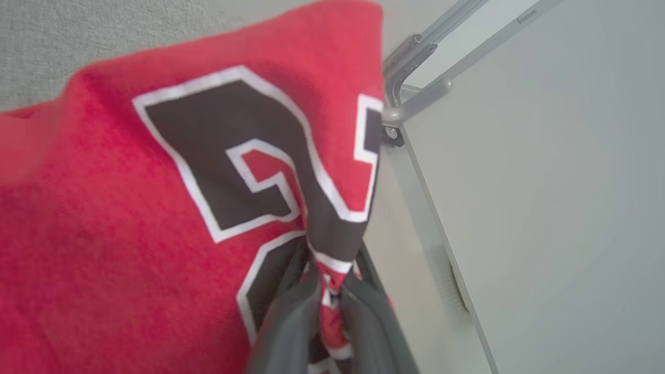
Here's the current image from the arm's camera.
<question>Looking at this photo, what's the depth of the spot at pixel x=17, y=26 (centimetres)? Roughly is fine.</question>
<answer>Approx. 14 cm.</answer>
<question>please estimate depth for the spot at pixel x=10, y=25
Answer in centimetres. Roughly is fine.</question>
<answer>Approx. 14 cm.</answer>
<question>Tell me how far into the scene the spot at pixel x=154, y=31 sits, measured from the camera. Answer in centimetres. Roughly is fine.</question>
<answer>Approx. 19 cm.</answer>
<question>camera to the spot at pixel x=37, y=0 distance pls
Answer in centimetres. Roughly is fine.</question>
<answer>Approx. 15 cm.</answer>
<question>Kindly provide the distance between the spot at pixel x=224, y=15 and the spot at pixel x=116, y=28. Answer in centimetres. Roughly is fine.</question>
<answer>Approx. 8 cm.</answer>
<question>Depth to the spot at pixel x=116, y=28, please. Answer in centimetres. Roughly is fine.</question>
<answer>Approx. 18 cm.</answer>
